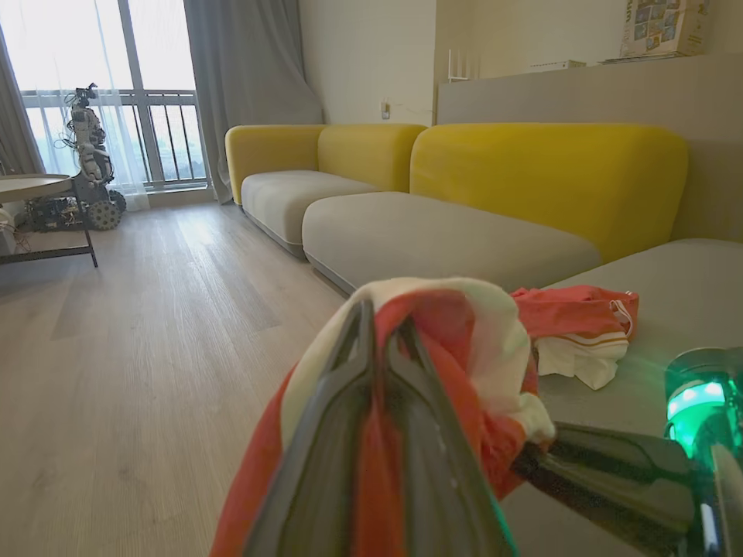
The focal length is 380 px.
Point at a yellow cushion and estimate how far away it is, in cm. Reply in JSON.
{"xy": [585, 179], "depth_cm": 118.2}
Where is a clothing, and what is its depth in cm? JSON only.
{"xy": [578, 318], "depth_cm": 47.5}
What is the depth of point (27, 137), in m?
2.527
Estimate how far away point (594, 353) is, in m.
0.474
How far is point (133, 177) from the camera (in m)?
3.277
